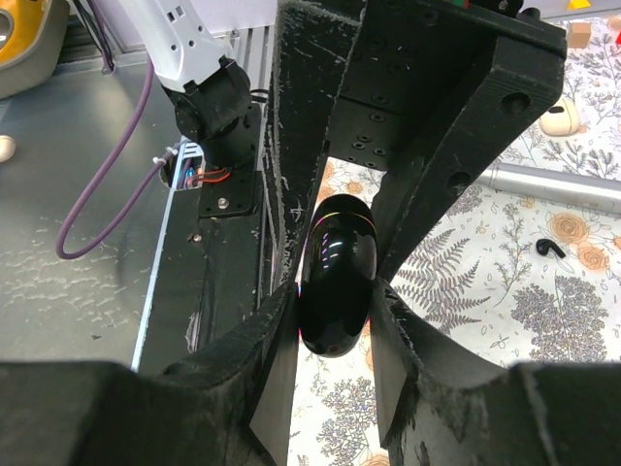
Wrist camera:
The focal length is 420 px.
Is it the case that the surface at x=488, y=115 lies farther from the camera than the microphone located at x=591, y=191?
No.
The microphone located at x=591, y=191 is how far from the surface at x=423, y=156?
15.4 in.
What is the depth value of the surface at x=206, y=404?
1.9 in.
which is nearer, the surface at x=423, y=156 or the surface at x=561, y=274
The surface at x=423, y=156.
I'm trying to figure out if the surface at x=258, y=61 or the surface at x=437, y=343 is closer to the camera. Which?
The surface at x=437, y=343.
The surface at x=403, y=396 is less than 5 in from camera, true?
Yes.
